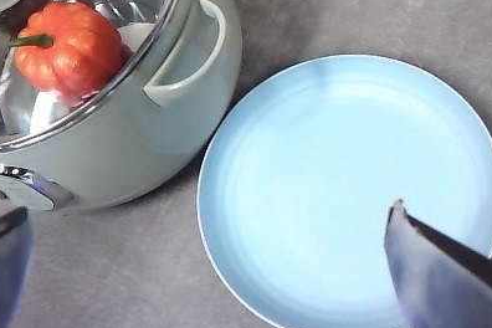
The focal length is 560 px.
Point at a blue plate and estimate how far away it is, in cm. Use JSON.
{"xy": [344, 134], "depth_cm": 41.0}
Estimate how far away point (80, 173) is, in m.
0.38
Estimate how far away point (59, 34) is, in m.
0.41
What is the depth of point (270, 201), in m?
0.41
